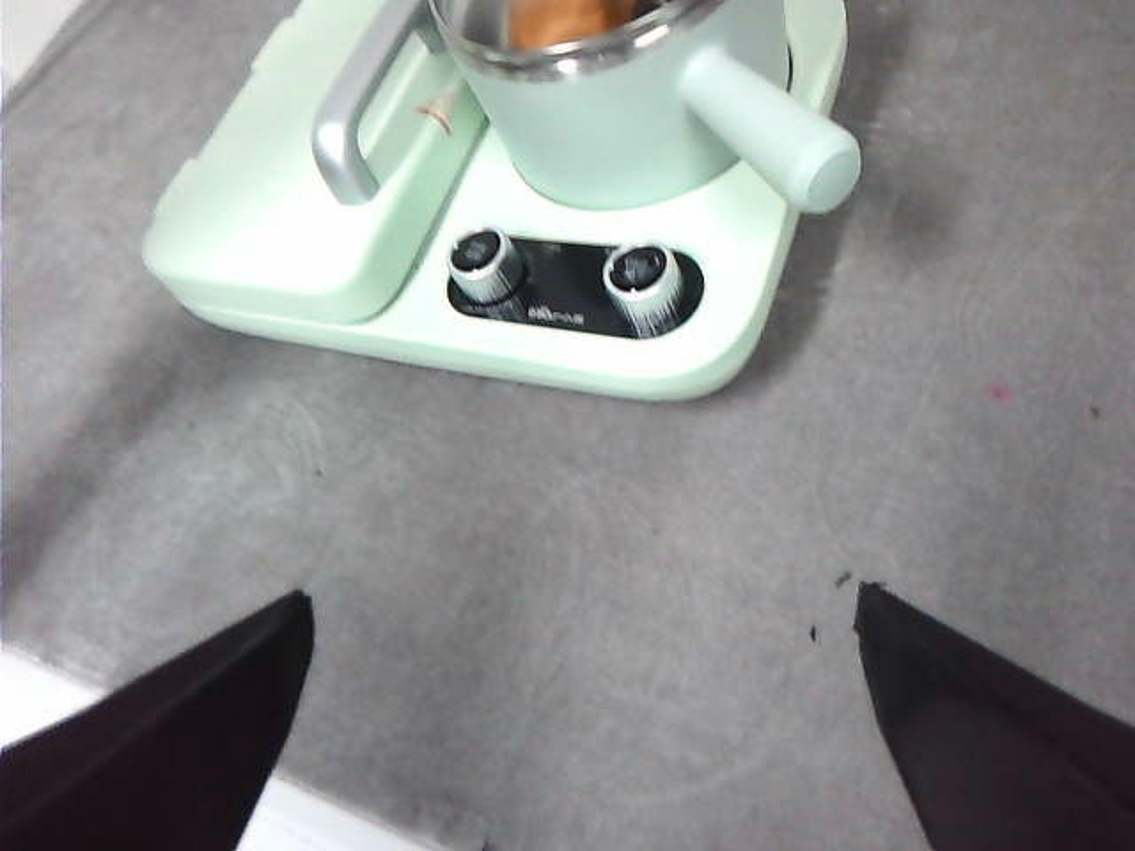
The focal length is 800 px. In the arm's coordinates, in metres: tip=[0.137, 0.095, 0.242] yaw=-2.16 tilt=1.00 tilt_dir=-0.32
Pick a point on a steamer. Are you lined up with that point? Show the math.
Steamer: at (621, 124)
Where the gripper would land if it went straight down: (807, 810)
Error right in the image ≈ -0.025 m
Error up in the image ≈ 0.257 m
Image right, in the arm's axes = (cos(yaw), sin(yaw)) = (cos(-2.16), sin(-2.16)) = (-0.556, -0.831)
Image up, in the arm's axes = (-sin(yaw), cos(yaw)) = (0.831, -0.556)
Move = error right × image right + error up × image up = -0.025 × (-0.556, -0.831) + 0.257 × (0.831, -0.556) = (0.227, -0.122) m
Goal = tip + move = (0.137, 0.095) + (0.227, -0.122) = (0.364, -0.027) m
Length of the move = √(0.227² + (-0.122)²) = 0.258 m
Lined up (within 0.02 m)? 0.258 ≥ 0.02, so no
